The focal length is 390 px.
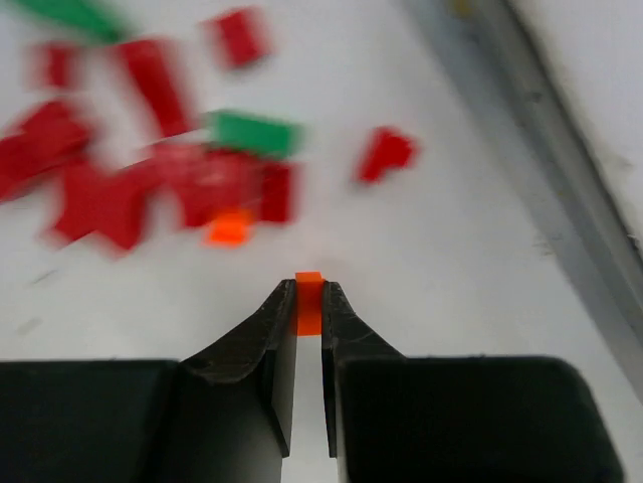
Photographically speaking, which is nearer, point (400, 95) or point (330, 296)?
point (330, 296)

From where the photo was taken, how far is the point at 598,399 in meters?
0.210

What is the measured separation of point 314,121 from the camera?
0.154m

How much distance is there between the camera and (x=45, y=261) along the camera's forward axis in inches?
6.65

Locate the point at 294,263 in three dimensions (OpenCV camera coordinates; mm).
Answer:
(-13, 7, 174)

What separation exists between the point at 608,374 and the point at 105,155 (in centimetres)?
26.2

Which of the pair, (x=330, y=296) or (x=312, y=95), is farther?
(x=312, y=95)

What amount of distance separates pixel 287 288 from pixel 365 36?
0.096 m

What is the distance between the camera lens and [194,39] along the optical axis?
0.465 ft

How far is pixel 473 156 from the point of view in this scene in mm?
162

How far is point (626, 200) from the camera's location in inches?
6.68

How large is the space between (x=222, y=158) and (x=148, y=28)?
0.053 m

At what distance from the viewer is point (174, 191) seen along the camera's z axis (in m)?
0.146

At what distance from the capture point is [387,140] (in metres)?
0.144

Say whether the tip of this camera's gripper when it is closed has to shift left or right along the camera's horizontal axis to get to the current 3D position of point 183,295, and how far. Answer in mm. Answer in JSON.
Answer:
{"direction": "left", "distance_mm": 58}

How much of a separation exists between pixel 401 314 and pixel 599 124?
0.114 meters

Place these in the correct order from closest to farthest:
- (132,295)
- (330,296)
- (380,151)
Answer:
(330,296) → (380,151) → (132,295)

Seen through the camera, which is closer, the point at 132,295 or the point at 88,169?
the point at 88,169

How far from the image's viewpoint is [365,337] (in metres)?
0.090

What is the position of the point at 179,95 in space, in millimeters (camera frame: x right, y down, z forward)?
(-53, -56, 144)

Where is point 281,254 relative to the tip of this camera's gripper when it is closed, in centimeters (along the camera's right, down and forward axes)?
(-1.3, -1.3, 2.3)

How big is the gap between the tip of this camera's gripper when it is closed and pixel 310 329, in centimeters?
1.5

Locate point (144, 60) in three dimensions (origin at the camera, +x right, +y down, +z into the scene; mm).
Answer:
(-60, -62, 130)

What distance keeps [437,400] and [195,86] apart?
0.148 m

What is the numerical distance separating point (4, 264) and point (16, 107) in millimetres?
68

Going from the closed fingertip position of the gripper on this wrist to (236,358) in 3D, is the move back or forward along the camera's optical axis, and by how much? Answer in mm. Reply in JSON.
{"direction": "back", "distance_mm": 72}

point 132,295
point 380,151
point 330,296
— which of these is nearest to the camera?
point 330,296
